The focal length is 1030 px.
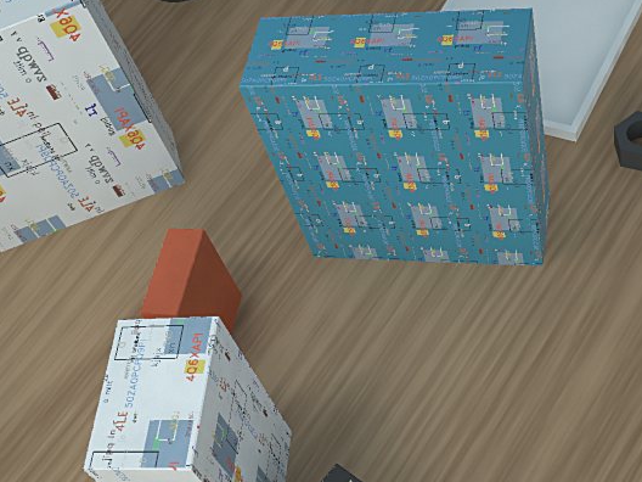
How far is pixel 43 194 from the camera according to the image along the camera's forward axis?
2.740ft

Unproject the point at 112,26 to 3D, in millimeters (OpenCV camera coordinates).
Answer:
(-160, -164, 796)

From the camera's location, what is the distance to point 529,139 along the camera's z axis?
0.630 meters

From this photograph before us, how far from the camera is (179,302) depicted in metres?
0.686

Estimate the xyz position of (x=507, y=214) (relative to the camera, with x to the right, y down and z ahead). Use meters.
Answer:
(0.126, -0.018, 0.695)

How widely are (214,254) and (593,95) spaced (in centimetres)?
32.1

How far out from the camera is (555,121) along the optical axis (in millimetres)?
808

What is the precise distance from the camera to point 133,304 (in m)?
0.809

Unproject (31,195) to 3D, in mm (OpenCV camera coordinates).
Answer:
(-234, -37, 833)

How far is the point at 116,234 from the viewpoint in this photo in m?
0.855

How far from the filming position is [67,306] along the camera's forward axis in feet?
2.703

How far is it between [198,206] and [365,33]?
0.875 ft

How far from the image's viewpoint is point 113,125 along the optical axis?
2.626 ft

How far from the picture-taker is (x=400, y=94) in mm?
615

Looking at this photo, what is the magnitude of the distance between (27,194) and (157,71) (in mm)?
193
